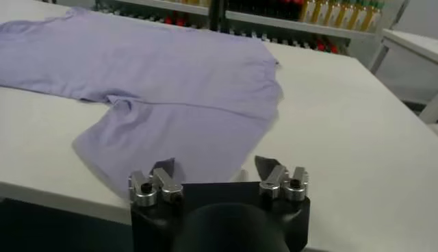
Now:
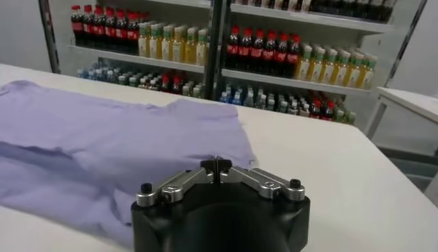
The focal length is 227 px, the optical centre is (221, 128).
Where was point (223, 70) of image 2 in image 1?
[227, 12]
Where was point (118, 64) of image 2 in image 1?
[118, 6]
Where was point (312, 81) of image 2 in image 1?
[317, 24]
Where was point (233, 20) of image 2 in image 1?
out of view
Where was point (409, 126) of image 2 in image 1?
[409, 74]
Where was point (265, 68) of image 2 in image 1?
[270, 10]
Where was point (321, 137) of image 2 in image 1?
[322, 64]
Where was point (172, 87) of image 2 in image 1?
hidden
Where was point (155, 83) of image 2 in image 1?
hidden
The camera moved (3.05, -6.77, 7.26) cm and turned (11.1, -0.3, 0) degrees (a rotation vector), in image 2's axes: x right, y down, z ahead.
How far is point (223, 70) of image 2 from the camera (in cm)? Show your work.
Match in image 1: (227, 12)
Lens distortion: small
With the camera's turn undone = (227, 12) rotated by (-11.1, 0.3, 0) degrees = (228, 63)
Disparity in y = 63 - 70 = -7 px, too small to triangulate
Depth by eye ~ 136.2 cm
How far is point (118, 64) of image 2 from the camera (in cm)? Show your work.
Match in image 1: (118, 6)
Lens distortion: small
With the camera's turn undone = (118, 6) rotated by (-11.1, 0.3, 0) degrees = (127, 58)
Disparity in x = 127 - 118 = 9 px, too small to triangulate
Depth by eye ~ 170.6 cm
